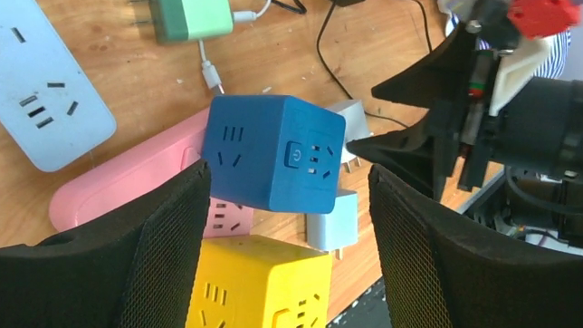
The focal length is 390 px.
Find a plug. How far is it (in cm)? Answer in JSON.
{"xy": [332, 227], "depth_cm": 30.8}
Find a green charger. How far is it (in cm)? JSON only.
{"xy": [191, 13], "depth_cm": 23.8}
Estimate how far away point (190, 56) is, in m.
0.267
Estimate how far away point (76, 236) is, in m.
0.078
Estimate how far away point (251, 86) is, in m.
0.296
